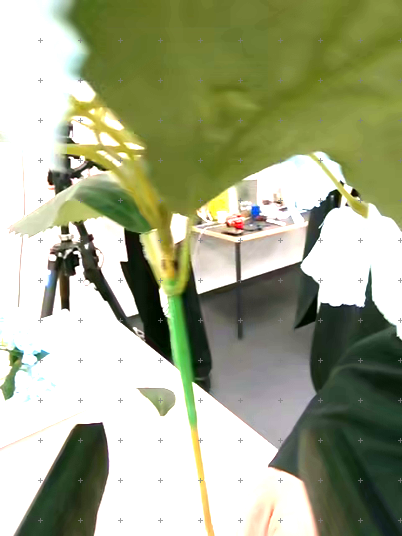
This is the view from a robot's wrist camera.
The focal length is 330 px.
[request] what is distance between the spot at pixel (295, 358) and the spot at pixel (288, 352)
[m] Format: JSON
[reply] {"answer_m": 0.07}
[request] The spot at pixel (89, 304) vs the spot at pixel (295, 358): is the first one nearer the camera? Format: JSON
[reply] {"answer": false}
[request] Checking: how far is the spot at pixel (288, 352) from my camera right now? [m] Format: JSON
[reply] {"answer_m": 2.05}
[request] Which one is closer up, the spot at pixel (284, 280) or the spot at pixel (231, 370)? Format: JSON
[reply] {"answer": "spot at pixel (231, 370)"}
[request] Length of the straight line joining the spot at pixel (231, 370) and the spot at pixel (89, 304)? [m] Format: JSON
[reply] {"answer_m": 1.18}
